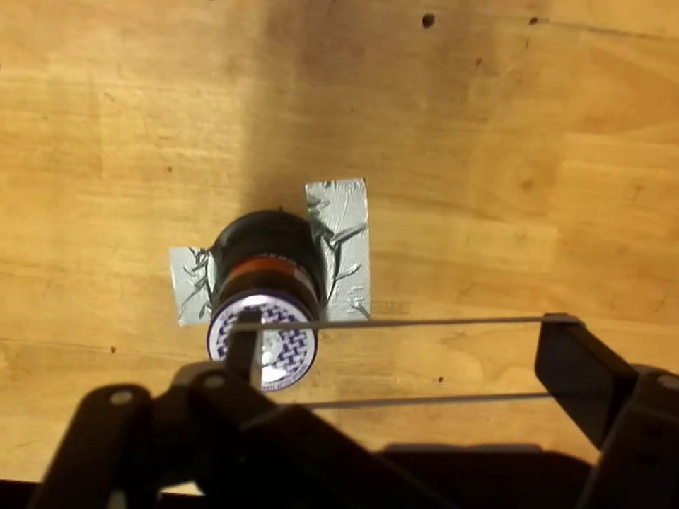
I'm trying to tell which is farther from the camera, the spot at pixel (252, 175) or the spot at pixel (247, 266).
the spot at pixel (252, 175)

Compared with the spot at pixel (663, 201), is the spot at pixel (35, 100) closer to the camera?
yes

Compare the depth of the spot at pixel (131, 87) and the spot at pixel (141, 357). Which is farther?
the spot at pixel (141, 357)

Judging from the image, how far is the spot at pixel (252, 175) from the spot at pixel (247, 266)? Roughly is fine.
11 cm

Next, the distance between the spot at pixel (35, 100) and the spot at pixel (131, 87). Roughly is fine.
7 cm

